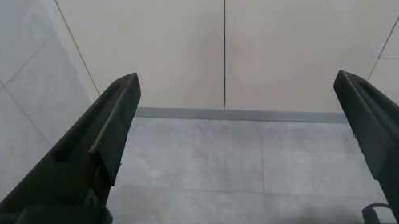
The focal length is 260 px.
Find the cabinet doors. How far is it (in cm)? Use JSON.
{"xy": [301, 25], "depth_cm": 63.1}
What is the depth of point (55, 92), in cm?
67.2
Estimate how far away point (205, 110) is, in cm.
95.8
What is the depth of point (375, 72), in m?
0.723
